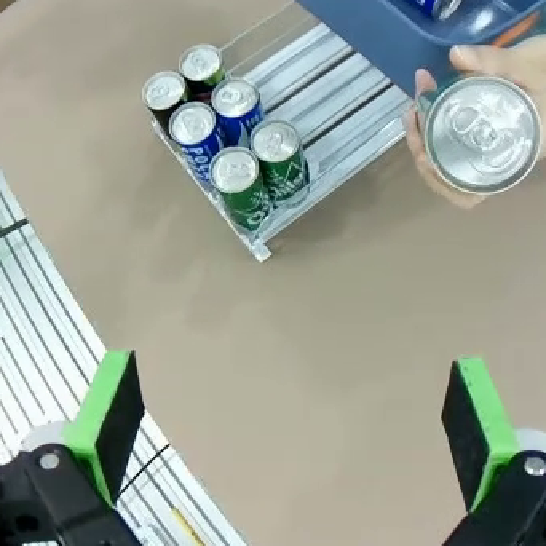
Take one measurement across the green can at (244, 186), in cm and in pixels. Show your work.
True span ≈ 4.7 cm
Opposite edges: (221, 199), (262, 178)
Apparent span = sqrt((262 - 221)^2 + (199 - 178)^2) = 46 px
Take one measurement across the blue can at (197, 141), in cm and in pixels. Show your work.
True span ≈ 4.6 cm
Opposite edges: (182, 151), (218, 128)
Apparent span = sqrt((218 - 182)^2 + (151 - 128)^2) = 43 px
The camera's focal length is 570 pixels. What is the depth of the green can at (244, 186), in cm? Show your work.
Distance = focal length * true span / apparent span = 570 * 4.7 / 46 = 58.2 cm
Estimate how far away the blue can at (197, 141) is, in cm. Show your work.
Distance = focal length * true span / apparent span = 570 * 4.6 / 43 = 61.0 cm
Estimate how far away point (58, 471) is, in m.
0.090
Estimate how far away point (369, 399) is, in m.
0.611
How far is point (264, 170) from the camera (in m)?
0.604
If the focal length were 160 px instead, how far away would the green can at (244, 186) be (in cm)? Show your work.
Distance = focal length * true span / apparent span = 160 * 4.7 / 46 = 16.3 cm
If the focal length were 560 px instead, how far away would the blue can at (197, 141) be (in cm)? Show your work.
Distance = focal length * true span / apparent span = 560 * 4.6 / 43 = 59.9 cm
